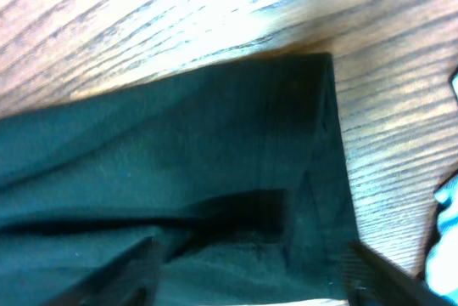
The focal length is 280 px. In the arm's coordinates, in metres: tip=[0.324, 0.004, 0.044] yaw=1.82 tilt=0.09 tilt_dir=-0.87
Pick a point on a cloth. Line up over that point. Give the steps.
Cloth: pixel (191, 160)
Where the gripper would land: (258, 181)
Error right in the image ~ -0.032 m
Error up in the image ~ 0.010 m
Image right, in the arm's axes = (cos(yaw), sin(yaw)) = (cos(1.82), sin(1.82)) = (-0.247, 0.969)
Image up, in the arm's axes = (-sin(yaw), cos(yaw)) = (-0.969, -0.247)
Move = error right * image right + error up * image up = -0.032 * (-0.247, 0.969) + 0.010 * (-0.969, -0.247) = (-0.002, -0.033) m
New position = tip + move = (0.324, 0.004) + (-0.002, -0.033) = (0.322, -0.029) m
Length of the move = sqrt((-0.002)**2 + (-0.033)**2) = 0.033 m
Already lined up (within 0.02 m)? 0.033 >= 0.02, so no
